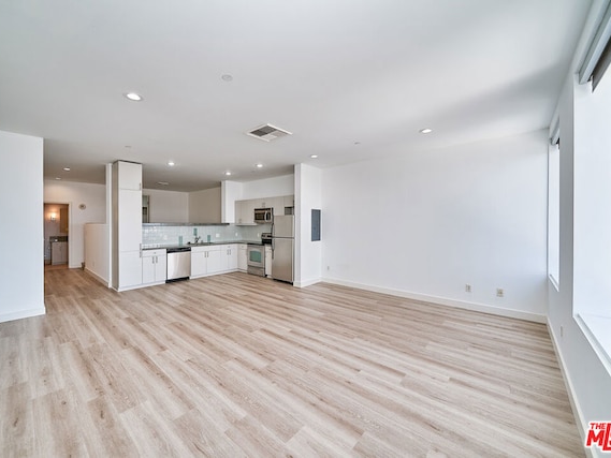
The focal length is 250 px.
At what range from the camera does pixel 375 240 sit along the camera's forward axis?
16.6ft

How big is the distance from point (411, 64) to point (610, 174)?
1651 millimetres

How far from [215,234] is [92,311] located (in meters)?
3.86

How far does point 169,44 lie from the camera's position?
1717mm

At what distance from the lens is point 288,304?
427cm

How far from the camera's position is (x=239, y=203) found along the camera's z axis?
24.2 ft

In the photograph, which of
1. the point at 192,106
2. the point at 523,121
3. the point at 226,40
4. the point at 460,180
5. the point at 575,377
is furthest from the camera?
the point at 460,180

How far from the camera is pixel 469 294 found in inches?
163

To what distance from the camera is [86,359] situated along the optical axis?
240cm

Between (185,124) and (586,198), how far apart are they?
3983mm

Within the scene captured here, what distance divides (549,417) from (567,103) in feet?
8.22

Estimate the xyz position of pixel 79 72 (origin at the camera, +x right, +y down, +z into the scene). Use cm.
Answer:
(-186, -129, 199)

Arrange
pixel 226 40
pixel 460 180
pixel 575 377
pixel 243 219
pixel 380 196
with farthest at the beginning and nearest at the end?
pixel 243 219, pixel 380 196, pixel 460 180, pixel 575 377, pixel 226 40

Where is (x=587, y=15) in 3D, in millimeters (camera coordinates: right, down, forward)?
(1713, -1302, 1636)

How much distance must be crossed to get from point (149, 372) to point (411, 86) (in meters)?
3.55

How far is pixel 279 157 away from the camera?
4750 millimetres

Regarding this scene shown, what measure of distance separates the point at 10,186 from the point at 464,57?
556 centimetres

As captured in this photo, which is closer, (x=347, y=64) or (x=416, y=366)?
(x=347, y=64)

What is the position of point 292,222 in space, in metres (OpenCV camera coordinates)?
(-0.31, -0.15, 5.72)

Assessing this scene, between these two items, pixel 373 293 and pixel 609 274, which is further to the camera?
pixel 373 293

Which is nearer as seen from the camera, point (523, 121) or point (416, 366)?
point (416, 366)

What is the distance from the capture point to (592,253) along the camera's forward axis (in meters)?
2.01

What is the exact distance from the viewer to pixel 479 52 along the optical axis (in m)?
1.94
